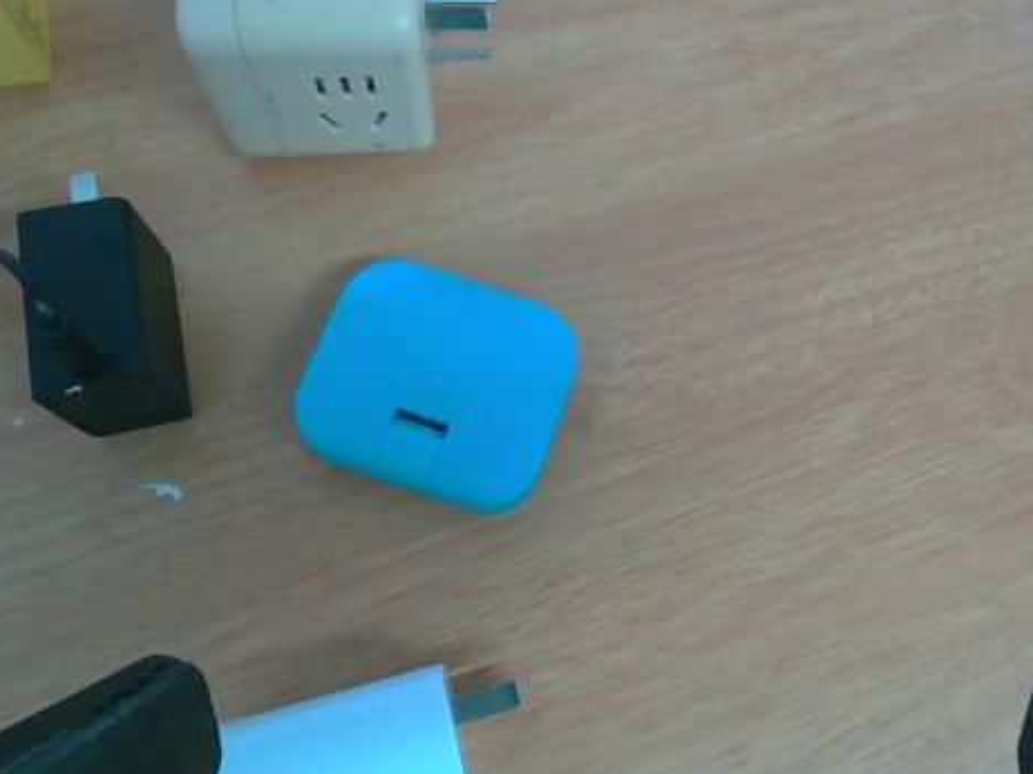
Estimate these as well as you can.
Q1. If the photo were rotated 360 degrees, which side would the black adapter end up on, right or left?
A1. left

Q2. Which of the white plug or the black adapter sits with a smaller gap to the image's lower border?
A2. the black adapter

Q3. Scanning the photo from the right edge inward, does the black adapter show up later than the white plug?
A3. yes

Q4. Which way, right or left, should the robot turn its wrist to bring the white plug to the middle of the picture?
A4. left

